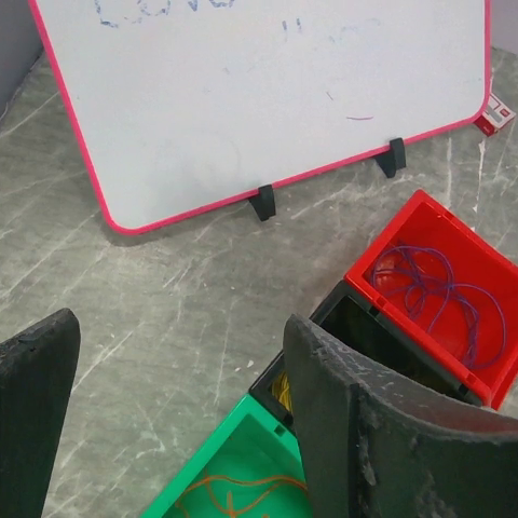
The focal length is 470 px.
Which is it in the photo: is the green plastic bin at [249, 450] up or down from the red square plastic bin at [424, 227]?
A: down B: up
A
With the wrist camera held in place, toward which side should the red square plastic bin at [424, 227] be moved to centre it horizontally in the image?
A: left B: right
A
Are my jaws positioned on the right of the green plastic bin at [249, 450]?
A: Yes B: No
B
